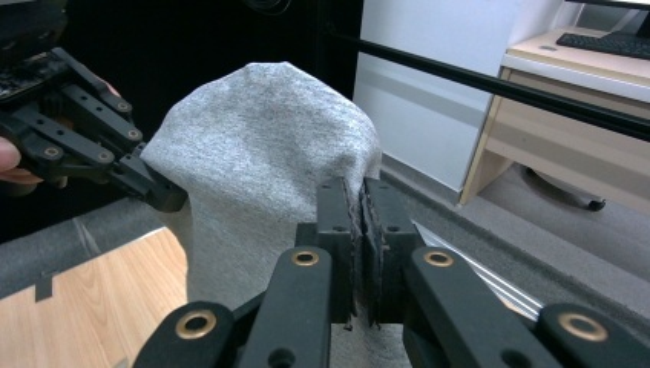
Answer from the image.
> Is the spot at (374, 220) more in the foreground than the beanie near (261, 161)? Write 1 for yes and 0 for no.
1
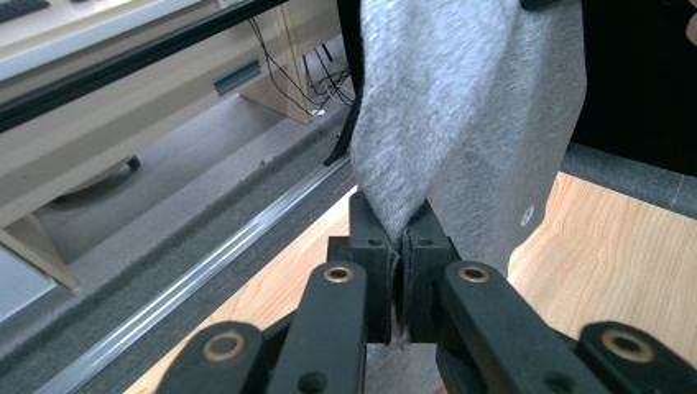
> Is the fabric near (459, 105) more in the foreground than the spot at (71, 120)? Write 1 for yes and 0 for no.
1
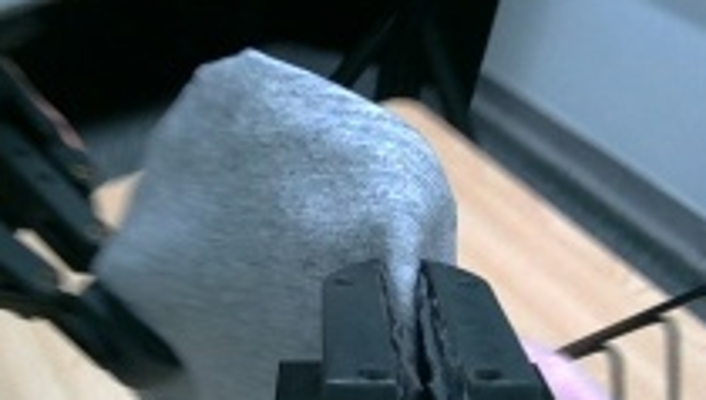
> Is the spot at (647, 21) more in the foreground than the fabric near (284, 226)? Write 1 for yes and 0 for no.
0
